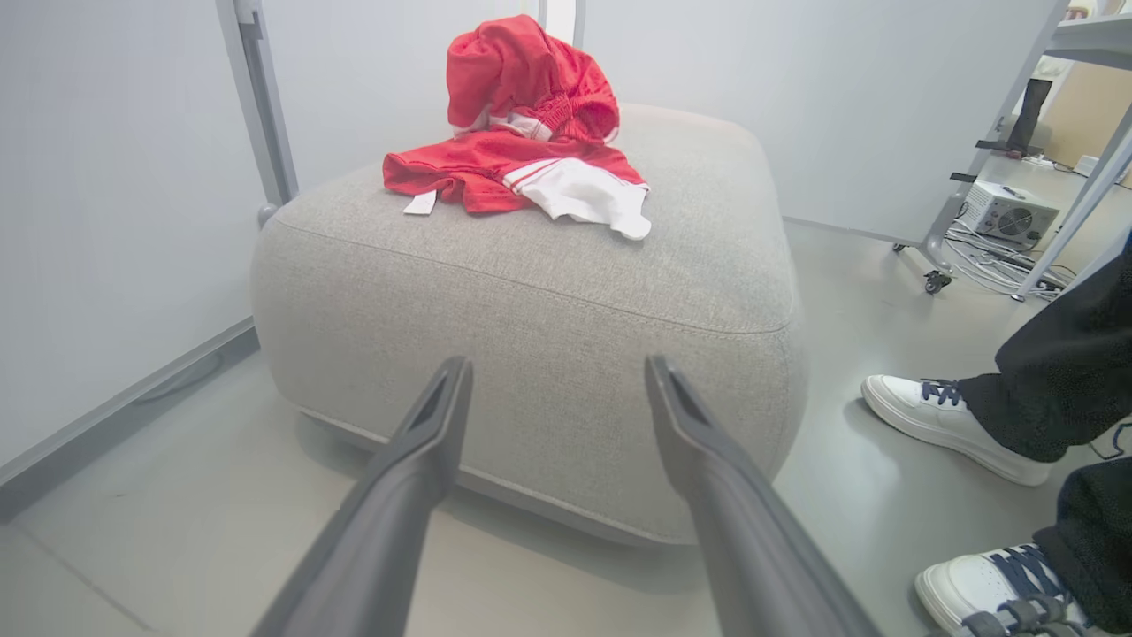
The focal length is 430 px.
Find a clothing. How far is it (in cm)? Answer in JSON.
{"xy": [523, 150], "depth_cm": 41.2}
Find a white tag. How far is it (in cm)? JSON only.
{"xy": [421, 204], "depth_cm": 40.5}
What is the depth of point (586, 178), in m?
0.390
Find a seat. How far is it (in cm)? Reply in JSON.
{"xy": [531, 291], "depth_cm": 34.7}
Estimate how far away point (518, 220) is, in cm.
39.0
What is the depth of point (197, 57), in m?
0.527
